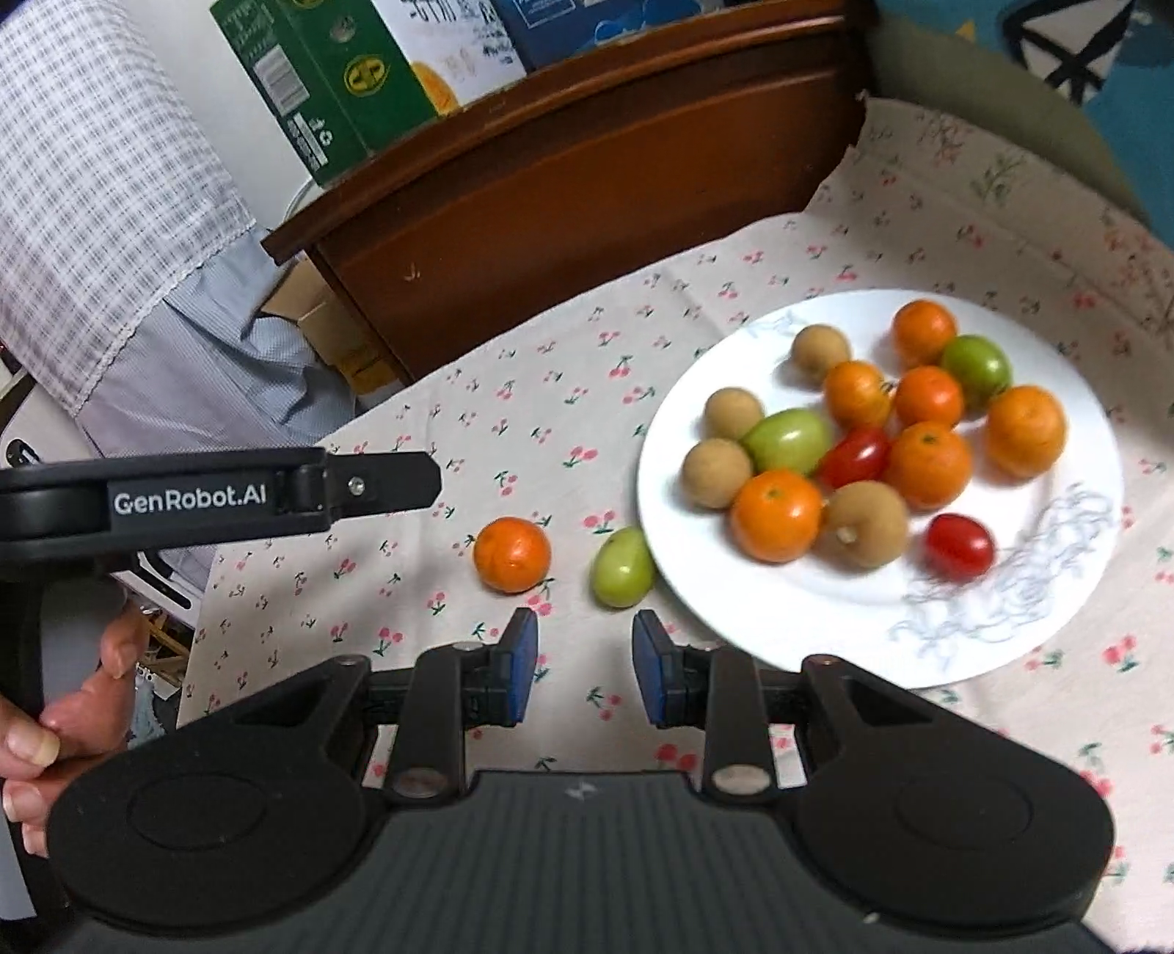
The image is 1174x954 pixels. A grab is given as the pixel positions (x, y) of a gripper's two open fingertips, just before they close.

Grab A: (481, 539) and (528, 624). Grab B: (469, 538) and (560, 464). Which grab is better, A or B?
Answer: A

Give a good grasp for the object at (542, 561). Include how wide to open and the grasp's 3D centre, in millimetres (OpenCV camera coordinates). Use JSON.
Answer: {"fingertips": [[475, 605], [566, 523]], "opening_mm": 54, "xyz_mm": [-26, 31, 238]}

